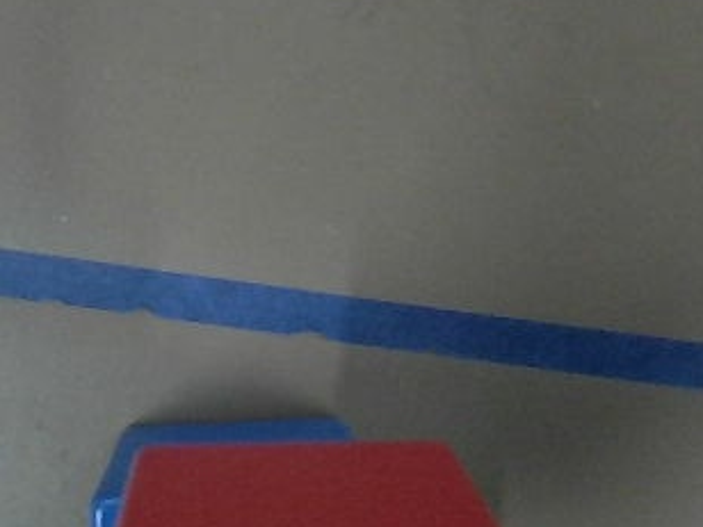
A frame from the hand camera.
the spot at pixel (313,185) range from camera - 22 cm
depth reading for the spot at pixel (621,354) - 23 cm
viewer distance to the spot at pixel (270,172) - 22 cm
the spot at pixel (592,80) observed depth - 23 cm
